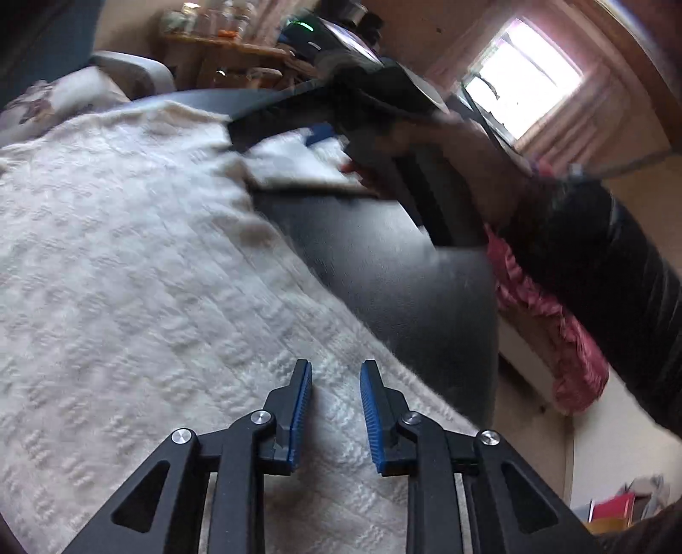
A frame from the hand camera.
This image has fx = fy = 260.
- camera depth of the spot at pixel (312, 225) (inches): 8.1
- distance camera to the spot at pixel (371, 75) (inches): 4.4
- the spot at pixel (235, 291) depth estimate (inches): 5.3
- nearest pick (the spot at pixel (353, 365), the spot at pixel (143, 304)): spot at pixel (143, 304)
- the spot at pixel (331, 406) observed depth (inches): 4.8
